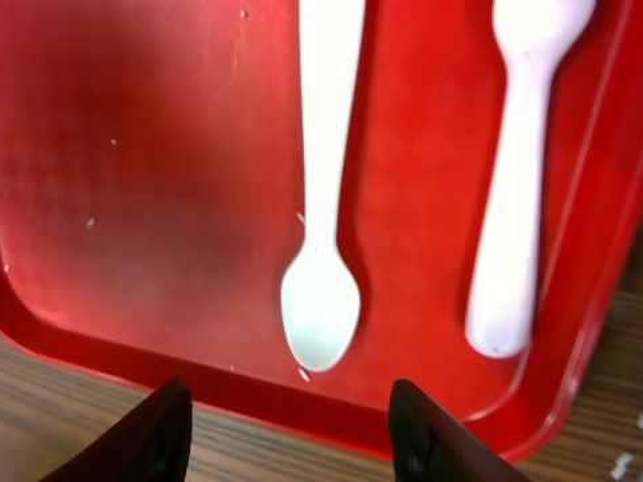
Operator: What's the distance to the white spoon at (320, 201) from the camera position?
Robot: Approximately 16.8 centimetres.
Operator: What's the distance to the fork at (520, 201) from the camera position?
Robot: Approximately 15.3 centimetres.
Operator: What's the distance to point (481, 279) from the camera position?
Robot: Approximately 16.7 centimetres.
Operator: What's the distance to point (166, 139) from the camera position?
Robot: Approximately 18.4 centimetres.
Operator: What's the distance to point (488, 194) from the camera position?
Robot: Approximately 16.0 centimetres.
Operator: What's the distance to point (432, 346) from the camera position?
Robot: Approximately 18.6 centimetres.
